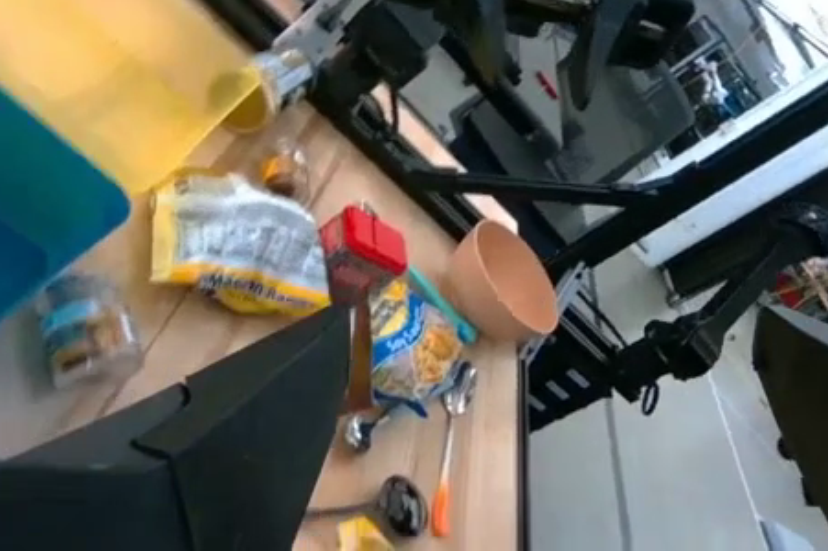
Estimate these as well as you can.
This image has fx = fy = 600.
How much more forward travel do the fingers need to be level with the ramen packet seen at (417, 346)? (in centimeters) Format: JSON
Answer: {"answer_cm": 35.1}
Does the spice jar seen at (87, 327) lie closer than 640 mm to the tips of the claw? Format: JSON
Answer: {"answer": true}
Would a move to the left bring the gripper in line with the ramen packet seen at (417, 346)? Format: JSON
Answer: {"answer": true}
